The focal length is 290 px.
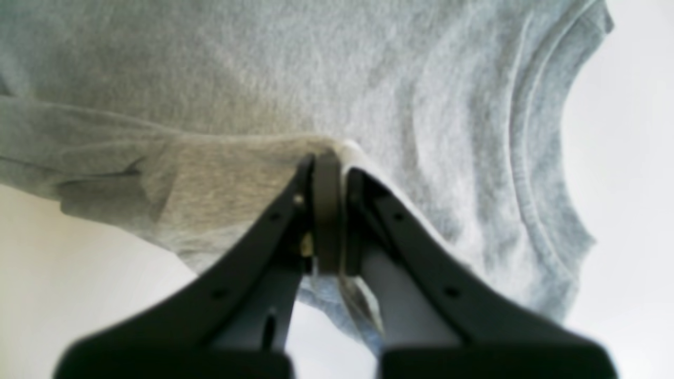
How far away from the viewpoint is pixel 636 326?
0.16m

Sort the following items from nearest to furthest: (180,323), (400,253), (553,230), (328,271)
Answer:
(180,323) → (400,253) → (328,271) → (553,230)

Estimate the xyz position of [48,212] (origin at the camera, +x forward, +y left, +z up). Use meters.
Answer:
(0.223, 0.228, -0.018)

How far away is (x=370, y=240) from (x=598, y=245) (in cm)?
16.4

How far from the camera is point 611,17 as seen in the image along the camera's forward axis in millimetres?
176

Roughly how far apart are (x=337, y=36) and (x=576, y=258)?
20.4cm

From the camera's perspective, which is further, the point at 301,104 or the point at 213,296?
the point at 301,104

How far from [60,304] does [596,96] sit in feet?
1.30

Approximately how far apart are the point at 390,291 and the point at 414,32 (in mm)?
177

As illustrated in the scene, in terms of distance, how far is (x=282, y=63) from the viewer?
203mm

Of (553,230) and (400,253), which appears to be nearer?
(400,253)

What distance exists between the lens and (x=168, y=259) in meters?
0.21

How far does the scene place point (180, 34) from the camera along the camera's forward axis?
21.4 cm

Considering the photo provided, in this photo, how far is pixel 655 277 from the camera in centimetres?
16.3

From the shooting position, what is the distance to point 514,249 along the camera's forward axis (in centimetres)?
15.4

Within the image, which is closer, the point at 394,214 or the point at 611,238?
the point at 394,214

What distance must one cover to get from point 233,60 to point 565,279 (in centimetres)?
25.2

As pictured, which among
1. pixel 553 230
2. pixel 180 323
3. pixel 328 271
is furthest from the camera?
pixel 553 230

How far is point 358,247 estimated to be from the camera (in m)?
0.10

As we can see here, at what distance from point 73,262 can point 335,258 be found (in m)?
0.24

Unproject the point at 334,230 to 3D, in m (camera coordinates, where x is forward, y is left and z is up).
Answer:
(0.093, 0.002, -0.013)

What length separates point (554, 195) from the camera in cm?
17.0

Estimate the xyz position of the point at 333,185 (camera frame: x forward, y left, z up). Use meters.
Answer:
(0.095, 0.002, 0.001)
